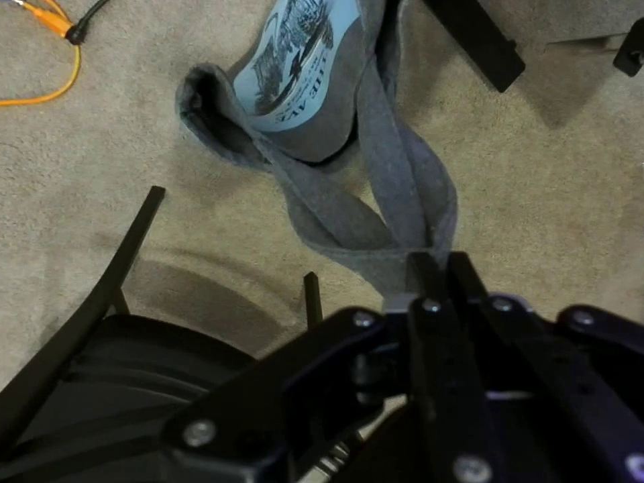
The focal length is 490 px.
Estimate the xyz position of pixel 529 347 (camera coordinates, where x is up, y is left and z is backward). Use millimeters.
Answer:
(-22, -43, -99)

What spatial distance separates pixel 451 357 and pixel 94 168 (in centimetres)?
106.9

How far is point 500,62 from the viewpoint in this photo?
1.038 metres

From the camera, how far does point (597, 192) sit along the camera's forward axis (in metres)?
1.266

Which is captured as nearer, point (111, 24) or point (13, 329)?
point (111, 24)

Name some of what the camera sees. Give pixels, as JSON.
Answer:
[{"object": "gathered straps", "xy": [414, 182]}]

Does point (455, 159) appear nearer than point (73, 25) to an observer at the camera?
No

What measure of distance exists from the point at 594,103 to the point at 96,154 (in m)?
1.150

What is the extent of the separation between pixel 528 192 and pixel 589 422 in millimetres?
1268

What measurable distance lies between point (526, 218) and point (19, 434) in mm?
1189

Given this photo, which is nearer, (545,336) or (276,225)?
(545,336)

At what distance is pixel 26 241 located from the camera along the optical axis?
1060 mm

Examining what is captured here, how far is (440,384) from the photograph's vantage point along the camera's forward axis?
0.089m

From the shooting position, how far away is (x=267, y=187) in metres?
1.110

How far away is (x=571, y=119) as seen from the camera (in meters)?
1.181

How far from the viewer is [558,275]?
4.390ft

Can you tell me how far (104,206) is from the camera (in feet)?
3.486

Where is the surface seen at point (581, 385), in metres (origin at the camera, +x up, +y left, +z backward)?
(-0.026, -0.048, -0.087)
